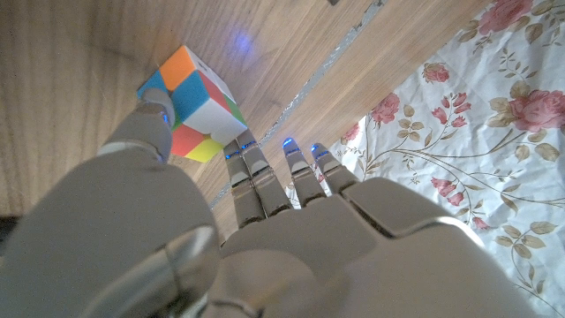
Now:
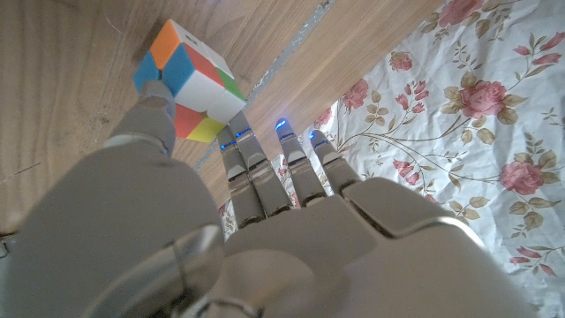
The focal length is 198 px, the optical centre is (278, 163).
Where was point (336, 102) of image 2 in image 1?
[364, 117]
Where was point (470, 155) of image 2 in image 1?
[527, 174]
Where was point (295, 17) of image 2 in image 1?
[327, 42]
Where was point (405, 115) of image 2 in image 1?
[444, 129]
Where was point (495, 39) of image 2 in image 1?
[551, 44]
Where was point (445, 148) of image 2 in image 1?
[494, 166]
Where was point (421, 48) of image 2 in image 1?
[459, 58]
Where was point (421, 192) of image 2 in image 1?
[467, 213]
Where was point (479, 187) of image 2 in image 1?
[543, 211]
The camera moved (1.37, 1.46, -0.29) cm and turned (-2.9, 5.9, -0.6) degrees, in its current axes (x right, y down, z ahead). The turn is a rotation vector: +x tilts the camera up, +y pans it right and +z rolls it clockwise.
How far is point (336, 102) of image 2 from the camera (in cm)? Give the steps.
Same point in image 1: (364, 117)
Lens distortion: small
Without the rotation = (364, 117) rotated by (2.9, -5.9, 0.6) degrees = (342, 109)
Parallax in y = 109 - 102 = 7 px, too small to triangulate
Depth by eye ≈ 47.5 cm
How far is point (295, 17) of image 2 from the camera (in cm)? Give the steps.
Same point in image 1: (327, 42)
Lens distortion: small, but non-square pixels can throw off triangulation
Depth by eye ≈ 20.6 cm
